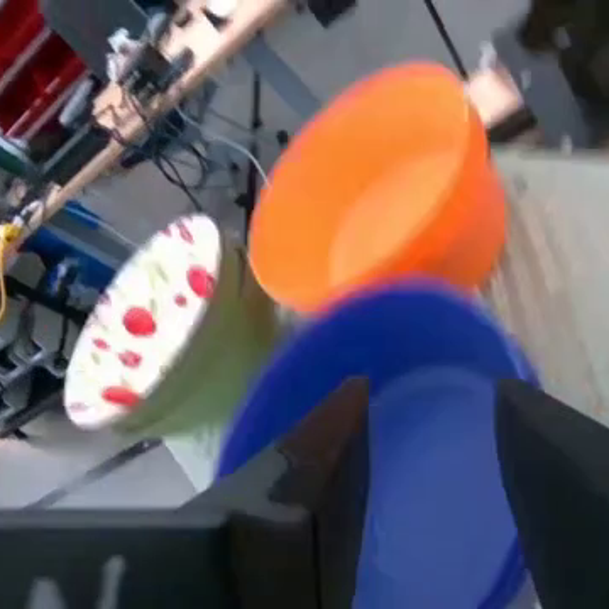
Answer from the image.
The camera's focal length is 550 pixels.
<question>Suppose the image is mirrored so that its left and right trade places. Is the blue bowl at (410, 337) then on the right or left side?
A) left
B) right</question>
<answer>A</answer>
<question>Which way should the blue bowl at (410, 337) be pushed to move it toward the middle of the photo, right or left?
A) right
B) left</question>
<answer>B</answer>
